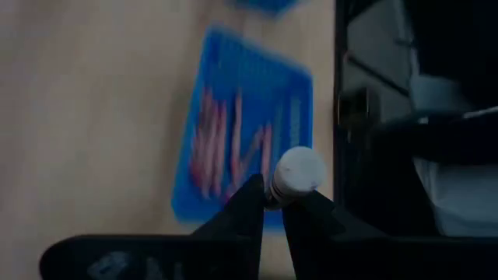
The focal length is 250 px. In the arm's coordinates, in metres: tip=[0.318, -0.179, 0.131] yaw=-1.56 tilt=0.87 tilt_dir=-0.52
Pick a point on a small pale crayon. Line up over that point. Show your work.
Small pale crayon: at (298, 173)
Going straight down, the gripper lands at: (184, 213)
Error right in the image ≈ -0.016 m, ignoring height (the point only appears right of the landing spot because of the viewpoint)
Error up in the image ≈ -0.004 m
Image right, in the arm's axes = (cos(yaw), sin(yaw)) = (cos(-1.56), sin(-1.56)) = (0.011, -1.000)
Image up, in the arm's axes = (-sin(yaw), cos(yaw)) = (1.000, 0.011)
Move = error right × image right + error up × image up = -0.016 × (0.011, -1.000) + (-0.004) × (1.000, 0.011) = (-0.004, 0.016) m
Target = tip + move = (0.318, -0.179) + (-0.004, 0.016) = (0.314, -0.163) m
Distance to move = √((-0.004)² + 0.016²) = 0.016 m
Already lined up (within 0.02 m)? 0.016 < 0.02, so yes
